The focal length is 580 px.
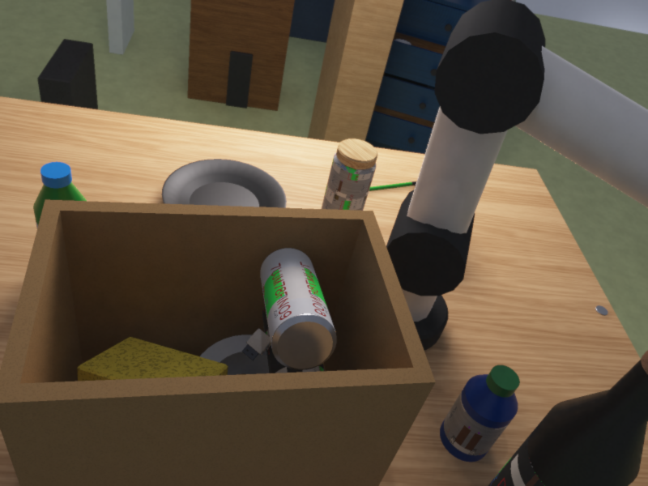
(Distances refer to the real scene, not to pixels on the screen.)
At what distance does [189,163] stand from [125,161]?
0.320ft

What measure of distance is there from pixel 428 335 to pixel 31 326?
46.4 cm

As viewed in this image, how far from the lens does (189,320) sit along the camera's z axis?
62.1 cm

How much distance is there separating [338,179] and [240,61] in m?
2.083

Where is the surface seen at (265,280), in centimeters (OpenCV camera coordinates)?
(-5.5, 3.5, 53.8)

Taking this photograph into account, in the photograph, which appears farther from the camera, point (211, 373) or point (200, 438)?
point (211, 373)

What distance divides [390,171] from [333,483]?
628 mm

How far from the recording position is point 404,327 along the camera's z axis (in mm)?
470

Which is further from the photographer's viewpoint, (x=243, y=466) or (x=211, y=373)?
(x=211, y=373)

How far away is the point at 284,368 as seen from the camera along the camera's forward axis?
1.758 ft

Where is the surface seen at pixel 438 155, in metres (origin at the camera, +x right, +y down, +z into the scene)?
(0.115, -0.088, 0.583)

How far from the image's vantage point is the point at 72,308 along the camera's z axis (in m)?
0.567

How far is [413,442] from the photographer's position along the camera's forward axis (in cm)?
64.4

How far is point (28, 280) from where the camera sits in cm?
43.3

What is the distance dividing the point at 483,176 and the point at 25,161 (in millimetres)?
674

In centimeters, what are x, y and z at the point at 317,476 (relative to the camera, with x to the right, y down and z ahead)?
(-0.6, 20.6, 51.1)

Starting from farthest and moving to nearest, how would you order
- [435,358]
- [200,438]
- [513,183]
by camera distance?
[513,183], [435,358], [200,438]

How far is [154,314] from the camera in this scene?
605mm

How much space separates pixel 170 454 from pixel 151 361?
0.115 m

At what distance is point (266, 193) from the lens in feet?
2.968

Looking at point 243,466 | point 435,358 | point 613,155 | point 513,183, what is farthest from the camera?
point 513,183

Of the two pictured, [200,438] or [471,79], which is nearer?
[200,438]

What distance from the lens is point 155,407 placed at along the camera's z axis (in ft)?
1.288
